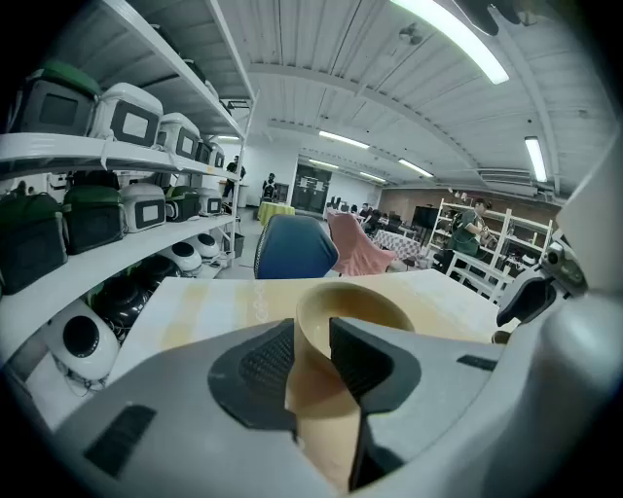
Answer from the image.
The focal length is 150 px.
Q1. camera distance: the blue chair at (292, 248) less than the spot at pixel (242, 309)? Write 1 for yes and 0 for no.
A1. 0

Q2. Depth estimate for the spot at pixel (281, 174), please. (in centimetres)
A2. I'd say 462.8 centimetres.

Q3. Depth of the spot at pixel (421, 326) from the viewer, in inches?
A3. 7.4 inches.

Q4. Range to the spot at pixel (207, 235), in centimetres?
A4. The spot at pixel (207, 235) sits about 131.3 centimetres away.

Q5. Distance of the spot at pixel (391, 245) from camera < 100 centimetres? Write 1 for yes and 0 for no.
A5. 0

